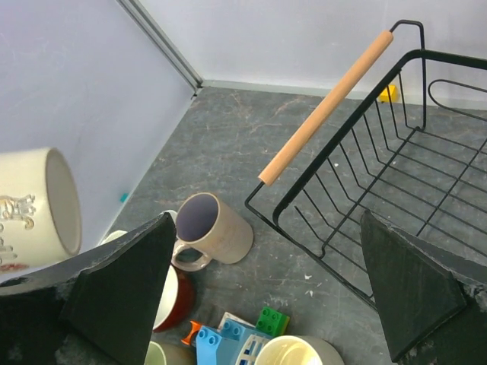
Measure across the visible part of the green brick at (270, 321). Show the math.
Actual span ≈ 3.9 cm
Opposite edges: (259, 317), (285, 328)
Span in the image = √((285 − 259)² + (328 − 317)²) = 28 px
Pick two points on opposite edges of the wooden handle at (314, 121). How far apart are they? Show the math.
Actual span ≈ 24.8 cm
Opposite edges: (263, 182), (391, 32)
Span in the image = √((391 − 263)² + (182 − 32)²) = 197 px
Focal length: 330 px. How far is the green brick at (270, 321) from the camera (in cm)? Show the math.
Depth = focal length × actual span ÷ span in the image = 330 × 3.9 ÷ 28 = 46.0 cm
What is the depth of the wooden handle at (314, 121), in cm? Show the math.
Depth = focal length × actual span ÷ span in the image = 330 × 24.8 ÷ 197 = 41.5 cm
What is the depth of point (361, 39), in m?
0.555
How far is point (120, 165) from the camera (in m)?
0.842
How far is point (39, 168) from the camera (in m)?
0.260
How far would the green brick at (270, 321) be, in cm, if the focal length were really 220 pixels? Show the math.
Depth = focal length × actual span ÷ span in the image = 220 × 3.9 ÷ 28 = 30.6 cm
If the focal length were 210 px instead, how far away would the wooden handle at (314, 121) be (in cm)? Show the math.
Depth = focal length × actual span ÷ span in the image = 210 × 24.8 ÷ 197 = 26.4 cm
